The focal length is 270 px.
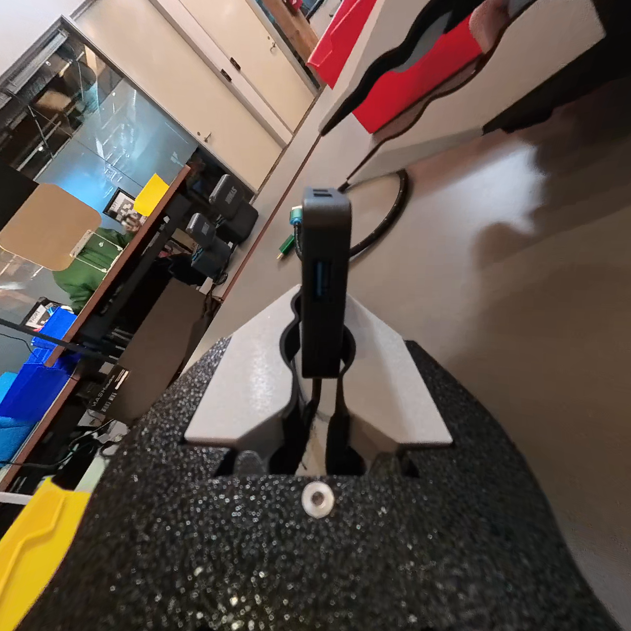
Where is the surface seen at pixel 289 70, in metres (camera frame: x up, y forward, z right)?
(3.855, 4.173, -0.417)

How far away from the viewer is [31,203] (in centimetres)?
111.7

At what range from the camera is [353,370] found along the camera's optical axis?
8.2cm

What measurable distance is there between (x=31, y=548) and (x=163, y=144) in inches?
168.03

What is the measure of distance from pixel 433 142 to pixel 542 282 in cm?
8.1

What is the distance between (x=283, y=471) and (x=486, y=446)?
0.443ft

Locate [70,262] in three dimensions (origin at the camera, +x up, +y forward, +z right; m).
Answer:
(0.250, 1.251, -1.157)

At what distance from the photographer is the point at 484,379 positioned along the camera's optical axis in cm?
11.8

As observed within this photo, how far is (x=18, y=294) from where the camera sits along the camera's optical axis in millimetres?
2689

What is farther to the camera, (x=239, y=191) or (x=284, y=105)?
(x=284, y=105)

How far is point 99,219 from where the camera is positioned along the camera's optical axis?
1.290 meters

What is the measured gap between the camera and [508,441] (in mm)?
64

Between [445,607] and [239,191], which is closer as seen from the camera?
[445,607]

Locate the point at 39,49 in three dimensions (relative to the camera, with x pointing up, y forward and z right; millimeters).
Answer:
(2597, 2578, -2689)

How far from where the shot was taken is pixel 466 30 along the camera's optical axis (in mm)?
233

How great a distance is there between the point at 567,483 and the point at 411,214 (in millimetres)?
180

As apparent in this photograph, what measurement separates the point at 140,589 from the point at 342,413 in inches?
1.91

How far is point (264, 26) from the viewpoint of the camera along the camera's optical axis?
12.691 feet

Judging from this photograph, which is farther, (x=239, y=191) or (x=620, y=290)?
(x=239, y=191)

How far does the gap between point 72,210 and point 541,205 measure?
5.547ft

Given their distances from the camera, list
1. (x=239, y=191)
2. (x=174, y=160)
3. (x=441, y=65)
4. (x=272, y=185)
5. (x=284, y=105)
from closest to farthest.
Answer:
(x=441, y=65) → (x=239, y=191) → (x=272, y=185) → (x=174, y=160) → (x=284, y=105)

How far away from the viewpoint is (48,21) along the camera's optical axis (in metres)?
2.571

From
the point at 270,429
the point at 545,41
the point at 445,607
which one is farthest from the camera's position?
the point at 545,41
